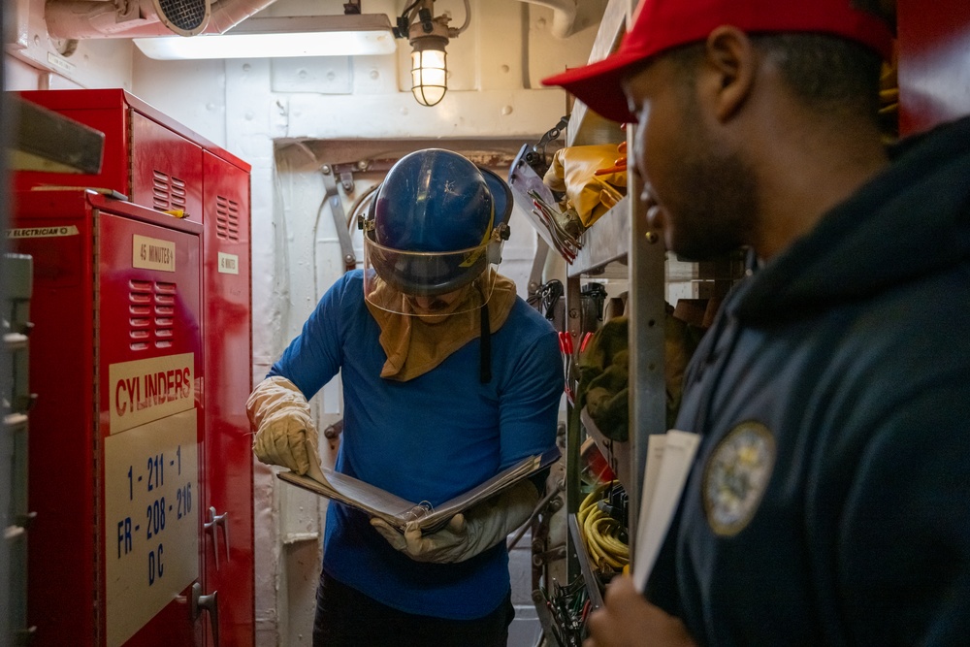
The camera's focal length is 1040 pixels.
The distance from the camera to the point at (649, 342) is 147.9 cm.
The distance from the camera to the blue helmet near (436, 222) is 186.1 cm.
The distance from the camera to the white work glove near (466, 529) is 184.9 cm.
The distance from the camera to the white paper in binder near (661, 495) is 111.9 cm.
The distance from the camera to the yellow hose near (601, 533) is 186.9 cm.
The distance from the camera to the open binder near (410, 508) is 181.1 cm.
